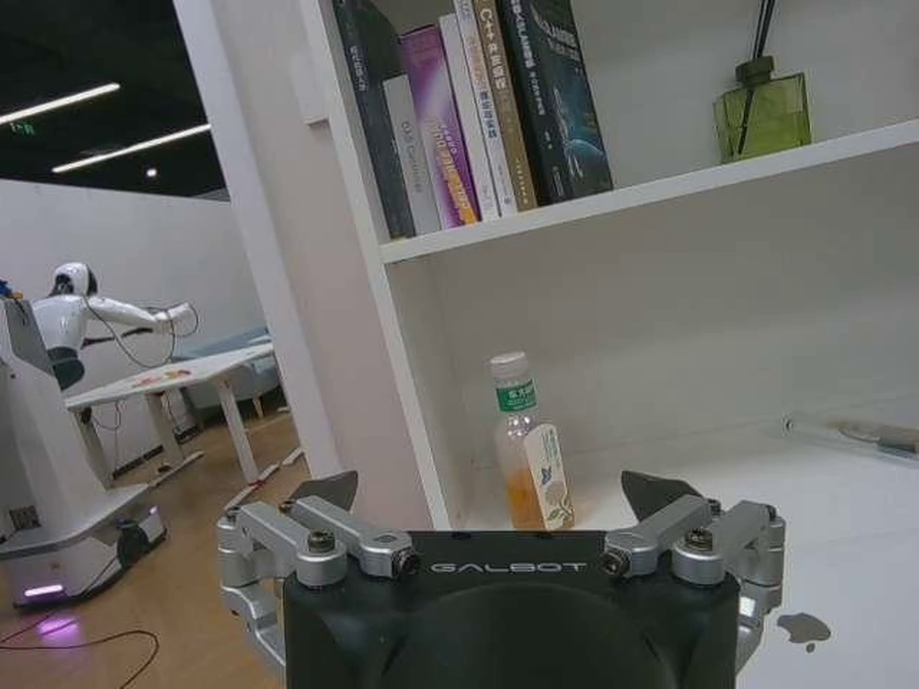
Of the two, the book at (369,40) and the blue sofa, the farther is the blue sofa.
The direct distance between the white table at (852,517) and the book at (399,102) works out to 59.2 centimeters.
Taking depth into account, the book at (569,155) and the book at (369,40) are 23.3 centimeters apart.
